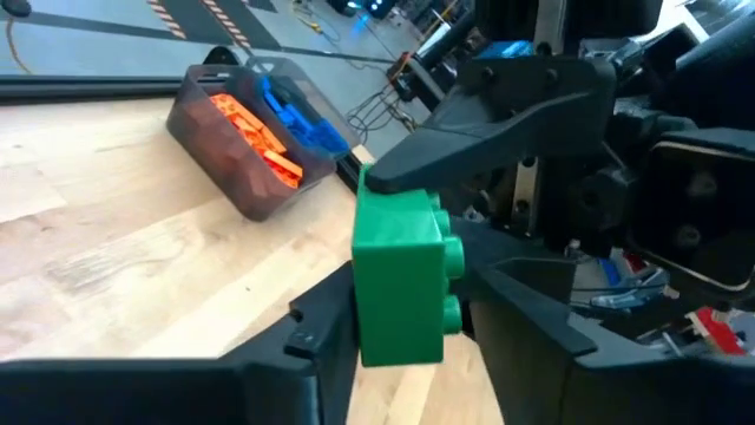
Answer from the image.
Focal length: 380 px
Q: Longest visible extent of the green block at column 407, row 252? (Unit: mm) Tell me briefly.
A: 43 millimetres or so.
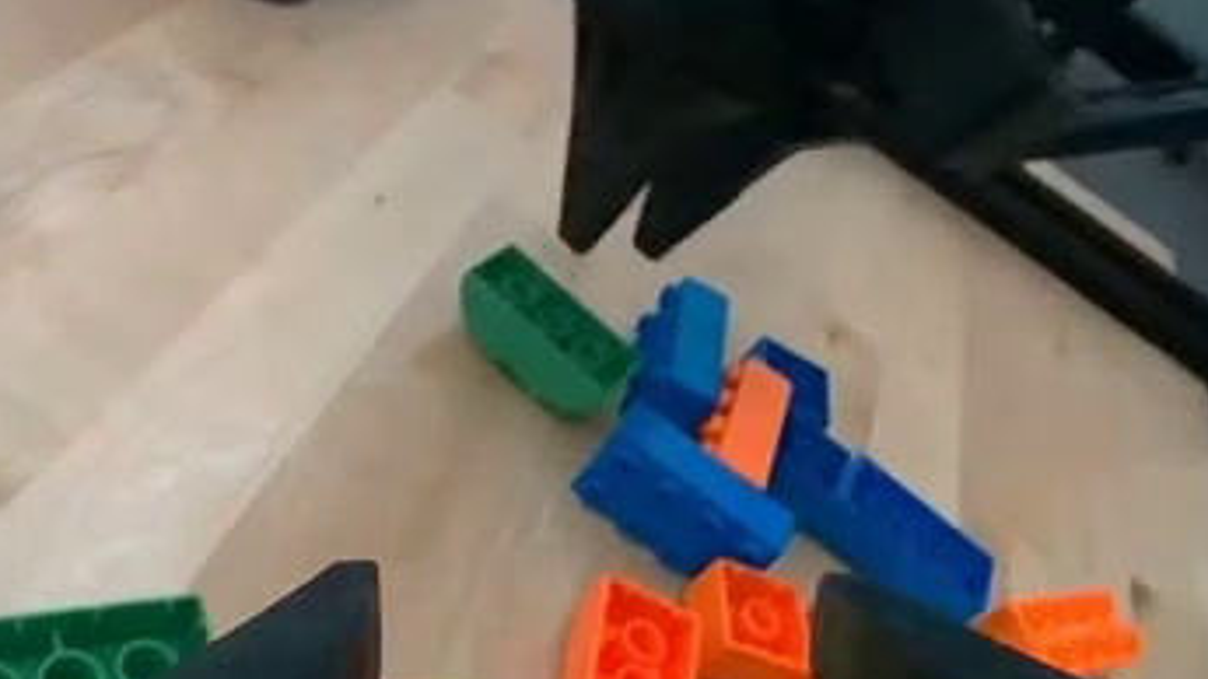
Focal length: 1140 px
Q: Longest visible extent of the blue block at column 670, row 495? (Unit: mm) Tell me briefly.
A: 62 millimetres or so.
